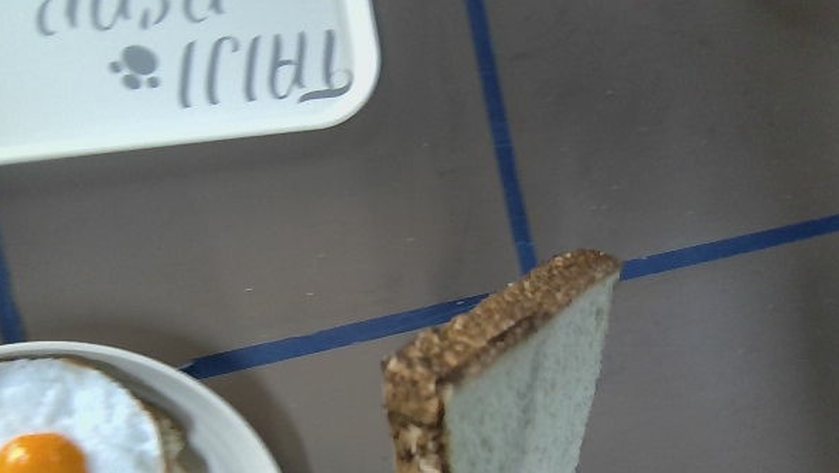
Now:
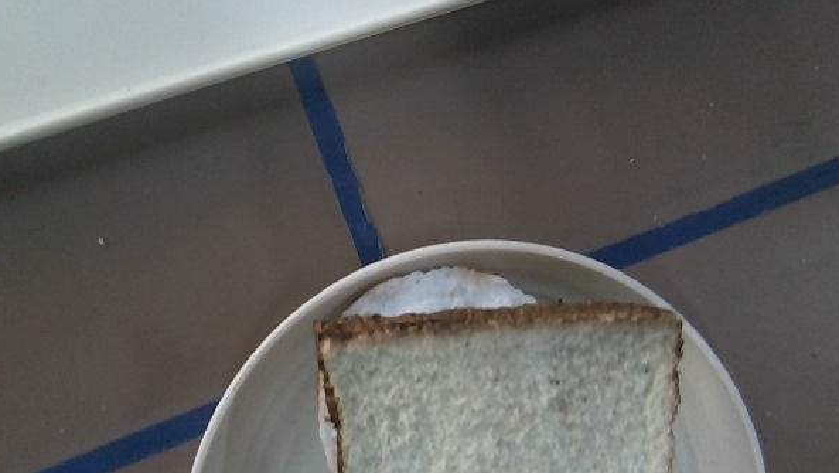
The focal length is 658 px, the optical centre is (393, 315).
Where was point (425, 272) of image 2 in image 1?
[31, 360]
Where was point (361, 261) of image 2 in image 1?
[0, 337]
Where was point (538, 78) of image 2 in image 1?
[178, 212]
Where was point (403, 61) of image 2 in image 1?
[62, 182]
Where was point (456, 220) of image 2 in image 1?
[91, 316]
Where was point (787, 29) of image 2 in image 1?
[392, 203]
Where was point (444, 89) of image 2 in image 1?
[95, 210]
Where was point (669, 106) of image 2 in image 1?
[286, 250]
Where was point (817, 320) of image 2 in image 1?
[387, 431]
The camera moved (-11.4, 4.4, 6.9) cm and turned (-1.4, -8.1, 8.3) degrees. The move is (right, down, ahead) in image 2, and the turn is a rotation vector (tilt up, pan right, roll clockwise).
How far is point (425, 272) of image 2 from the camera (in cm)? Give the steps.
Same point in image 1: (31, 360)
Lens distortion: small
Without the rotation = (31, 360) rotated by (1.4, 8.1, -8.3) degrees = (153, 384)
Shift in x = 153 - 425 = -272 px
Pixels from centre = 153 - 393 = -240 px
Depth = (focal length · move right - pixels from centre · move ahead) / shift = (658 · (-11.4) - (-240) · 6.9) / (-272) = (-7501.2 - (-1656)) / (-272) = -5845.2 / (-272) = 21.5 cm
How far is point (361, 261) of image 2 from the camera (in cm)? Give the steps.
Same point in image 1: (0, 337)
Lens distortion: small
Without the rotation = (0, 337) rotated by (1.4, 8.1, -8.3) degrees = (123, 366)
Shift in x = 123 - 361 = -238 px
Pixels from centre = 123 - 393 = -270 px
Depth = (focal length · move right - pixels from centre · move ahead) / shift = (658 · (-11.4) - (-270) · 6.9) / (-238) = (-7501.2 - (-1863)) / (-238) = -5638.2 / (-238) = 23.7 cm
